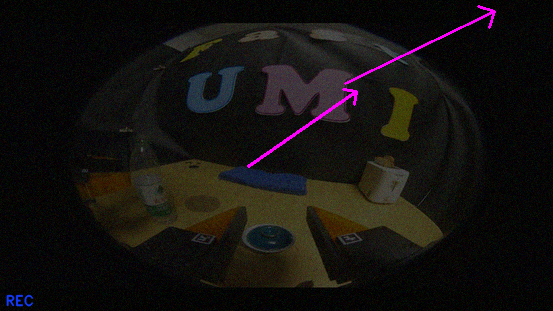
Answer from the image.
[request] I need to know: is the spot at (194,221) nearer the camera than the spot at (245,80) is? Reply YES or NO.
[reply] YES
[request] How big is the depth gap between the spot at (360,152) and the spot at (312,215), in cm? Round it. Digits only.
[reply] 34
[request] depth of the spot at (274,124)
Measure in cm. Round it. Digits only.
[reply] 49
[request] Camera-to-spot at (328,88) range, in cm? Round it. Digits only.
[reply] 38
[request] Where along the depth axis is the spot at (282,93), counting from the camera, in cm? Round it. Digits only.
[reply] 43
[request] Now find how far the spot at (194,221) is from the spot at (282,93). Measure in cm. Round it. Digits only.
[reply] 54
